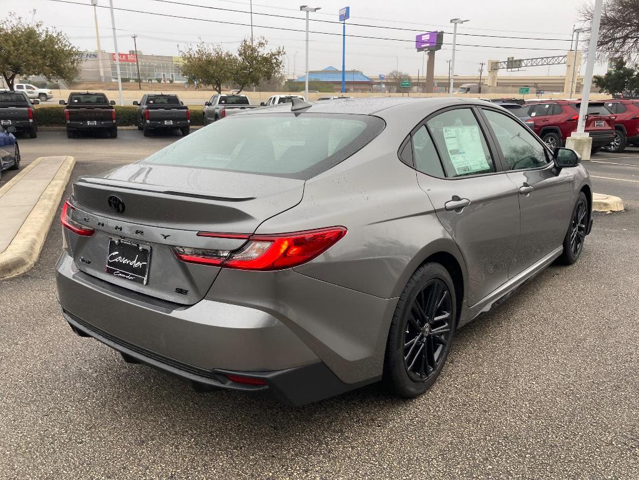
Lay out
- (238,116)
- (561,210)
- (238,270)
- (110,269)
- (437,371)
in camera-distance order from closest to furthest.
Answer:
(238,270) → (110,269) → (437,371) → (238,116) → (561,210)

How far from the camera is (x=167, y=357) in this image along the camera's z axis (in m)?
2.29

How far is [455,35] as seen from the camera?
4225 cm

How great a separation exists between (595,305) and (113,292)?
3.64 m

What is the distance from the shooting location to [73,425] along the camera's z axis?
104 inches

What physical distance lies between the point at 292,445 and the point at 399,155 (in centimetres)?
155

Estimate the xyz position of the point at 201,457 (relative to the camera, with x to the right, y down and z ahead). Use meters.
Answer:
(-0.54, 0.99, 2.39)

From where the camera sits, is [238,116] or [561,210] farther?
[561,210]

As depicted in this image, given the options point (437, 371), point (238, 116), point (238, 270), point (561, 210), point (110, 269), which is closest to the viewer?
point (238, 270)

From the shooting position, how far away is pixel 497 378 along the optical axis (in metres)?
3.10

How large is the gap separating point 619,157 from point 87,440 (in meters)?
17.7

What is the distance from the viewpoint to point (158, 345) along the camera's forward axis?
2297 mm

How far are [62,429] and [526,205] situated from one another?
10.5 ft

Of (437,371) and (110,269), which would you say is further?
(437,371)

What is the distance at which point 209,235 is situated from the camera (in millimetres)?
2111

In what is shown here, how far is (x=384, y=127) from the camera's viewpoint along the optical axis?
2.84 meters

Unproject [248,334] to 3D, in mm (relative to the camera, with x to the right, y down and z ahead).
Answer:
(-282, 371, 2078)

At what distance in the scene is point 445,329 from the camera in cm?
299

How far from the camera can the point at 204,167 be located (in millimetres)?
2766

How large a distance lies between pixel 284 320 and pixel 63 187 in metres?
8.21

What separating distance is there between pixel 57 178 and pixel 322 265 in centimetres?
895

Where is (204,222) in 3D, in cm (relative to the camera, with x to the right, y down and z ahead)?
(-47, -7, 215)

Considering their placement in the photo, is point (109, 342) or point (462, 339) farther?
point (462, 339)
